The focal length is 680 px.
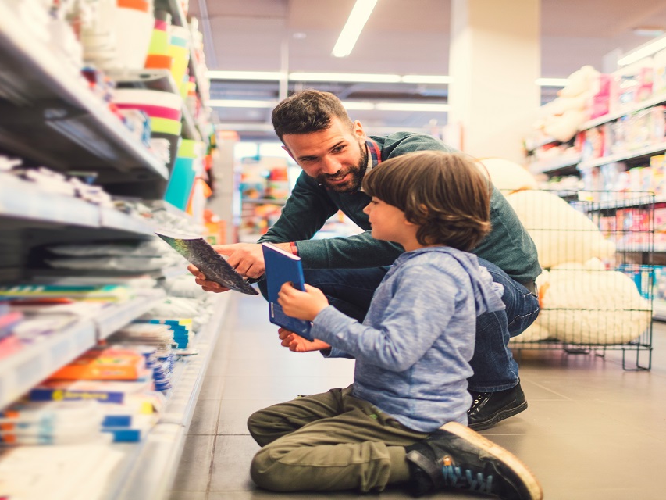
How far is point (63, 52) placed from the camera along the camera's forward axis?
1.02 meters

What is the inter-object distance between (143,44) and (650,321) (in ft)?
8.85

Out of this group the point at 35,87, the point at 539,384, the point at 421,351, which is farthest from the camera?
the point at 539,384

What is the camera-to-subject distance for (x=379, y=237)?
1.58 meters

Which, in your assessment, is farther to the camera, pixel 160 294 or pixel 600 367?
pixel 600 367

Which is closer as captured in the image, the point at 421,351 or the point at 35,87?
the point at 35,87

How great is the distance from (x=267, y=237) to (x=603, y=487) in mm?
1272

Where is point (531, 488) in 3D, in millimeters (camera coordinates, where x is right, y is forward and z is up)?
(408, 1406, -491)

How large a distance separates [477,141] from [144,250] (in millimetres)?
5127

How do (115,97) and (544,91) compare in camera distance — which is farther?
(544,91)

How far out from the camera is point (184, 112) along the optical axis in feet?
9.27

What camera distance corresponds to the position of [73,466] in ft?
3.33

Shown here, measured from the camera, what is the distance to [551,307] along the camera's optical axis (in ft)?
10.5

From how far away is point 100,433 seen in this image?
1.16m

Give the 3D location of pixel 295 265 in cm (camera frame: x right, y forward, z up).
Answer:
(-8, 141, -3)

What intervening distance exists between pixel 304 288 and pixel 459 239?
14.6 inches

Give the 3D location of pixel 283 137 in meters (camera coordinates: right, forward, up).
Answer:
(-0.15, 2.04, 0.34)

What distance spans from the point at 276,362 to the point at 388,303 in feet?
5.73

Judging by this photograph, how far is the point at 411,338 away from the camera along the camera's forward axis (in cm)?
136

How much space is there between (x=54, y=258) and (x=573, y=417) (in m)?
1.65

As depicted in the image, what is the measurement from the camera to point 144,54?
161 centimetres

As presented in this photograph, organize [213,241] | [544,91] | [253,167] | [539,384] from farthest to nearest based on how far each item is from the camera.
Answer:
1. [544,91]
2. [253,167]
3. [213,241]
4. [539,384]

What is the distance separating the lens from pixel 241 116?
1632 centimetres
